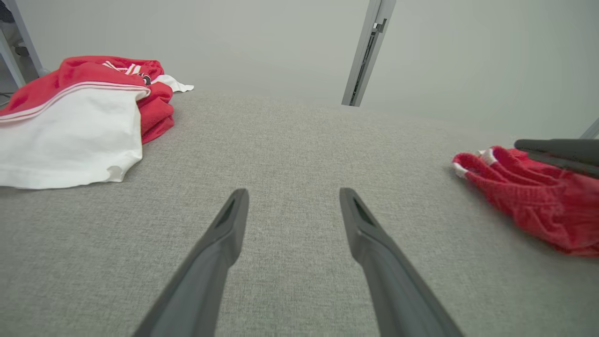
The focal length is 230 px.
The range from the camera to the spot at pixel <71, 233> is 15.4 cm.
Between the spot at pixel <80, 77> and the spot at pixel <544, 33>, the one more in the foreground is the spot at pixel <80, 77>.
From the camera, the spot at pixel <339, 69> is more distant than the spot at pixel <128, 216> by 53.2 cm.
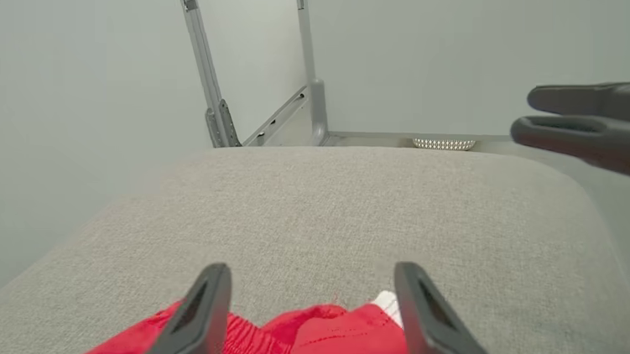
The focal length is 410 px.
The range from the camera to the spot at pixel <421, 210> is 37.8 cm.
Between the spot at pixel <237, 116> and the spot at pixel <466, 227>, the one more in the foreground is the spot at pixel <466, 227>.
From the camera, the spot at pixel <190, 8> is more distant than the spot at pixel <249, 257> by 64.1 cm.
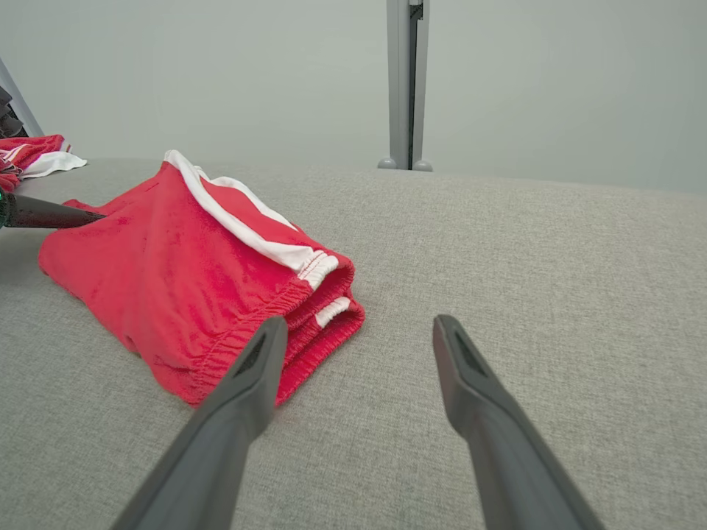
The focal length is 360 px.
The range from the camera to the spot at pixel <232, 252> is 22.3 cm.
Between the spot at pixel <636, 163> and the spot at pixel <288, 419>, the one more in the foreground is the spot at pixel <288, 419>.
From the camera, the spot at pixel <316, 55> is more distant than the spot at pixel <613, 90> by 10.0 cm.
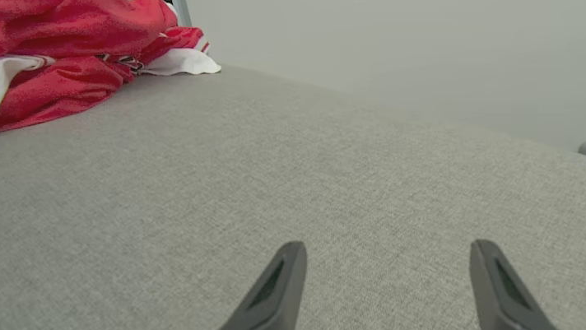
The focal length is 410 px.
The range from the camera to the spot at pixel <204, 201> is 23.3 cm.
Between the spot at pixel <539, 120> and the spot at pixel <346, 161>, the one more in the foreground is the spot at pixel <346, 161>.
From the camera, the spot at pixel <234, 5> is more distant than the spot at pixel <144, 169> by 66.0 cm.
